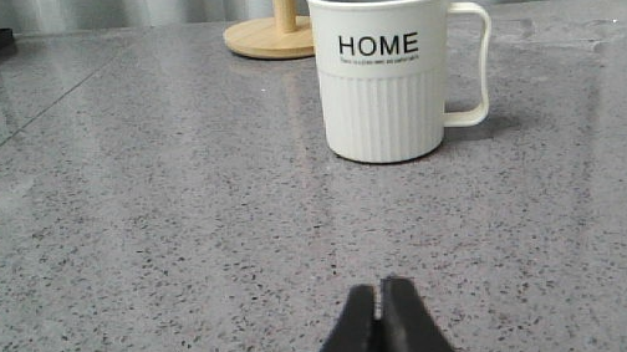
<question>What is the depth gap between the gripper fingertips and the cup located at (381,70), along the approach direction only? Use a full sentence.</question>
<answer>The axial distance from the jaws to the cup located at (381,70) is 22.6 cm.</answer>
